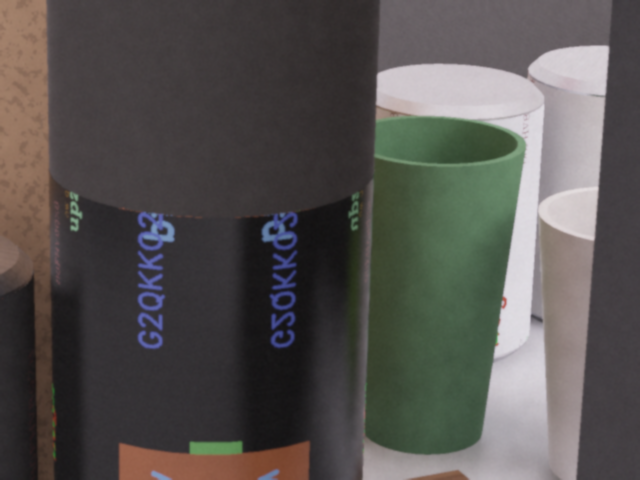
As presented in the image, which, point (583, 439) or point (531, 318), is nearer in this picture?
point (583, 439)

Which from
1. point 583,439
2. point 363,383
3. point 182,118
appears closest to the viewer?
point 583,439

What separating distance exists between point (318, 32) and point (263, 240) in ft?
0.18

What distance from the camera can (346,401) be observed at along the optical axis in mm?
552

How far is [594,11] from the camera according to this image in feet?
14.20

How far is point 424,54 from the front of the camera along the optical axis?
3925mm

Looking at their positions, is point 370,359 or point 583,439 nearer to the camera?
point 583,439

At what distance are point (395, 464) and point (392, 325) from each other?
52 mm

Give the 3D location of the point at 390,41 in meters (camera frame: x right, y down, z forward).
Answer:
(0.139, -0.392, 4.018)

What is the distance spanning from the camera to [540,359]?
83.7 cm

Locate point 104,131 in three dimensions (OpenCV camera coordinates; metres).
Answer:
(-0.054, -0.027, 0.513)

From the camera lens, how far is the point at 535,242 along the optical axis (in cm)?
86.5

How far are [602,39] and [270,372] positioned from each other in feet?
11.90

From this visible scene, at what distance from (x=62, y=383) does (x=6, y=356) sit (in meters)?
0.02

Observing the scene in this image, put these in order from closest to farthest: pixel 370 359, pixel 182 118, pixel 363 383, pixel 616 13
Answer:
1. pixel 616 13
2. pixel 182 118
3. pixel 363 383
4. pixel 370 359

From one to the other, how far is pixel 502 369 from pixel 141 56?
14.15 inches

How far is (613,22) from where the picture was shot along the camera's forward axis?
0.41m

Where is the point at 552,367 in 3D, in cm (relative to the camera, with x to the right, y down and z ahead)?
(8.2, 4.5, 71.9)

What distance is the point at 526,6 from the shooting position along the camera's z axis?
14.286 ft

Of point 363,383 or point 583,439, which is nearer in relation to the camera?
point 583,439

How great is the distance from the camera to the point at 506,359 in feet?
2.74

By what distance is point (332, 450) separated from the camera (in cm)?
55.1

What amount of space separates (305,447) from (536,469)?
0.701ft
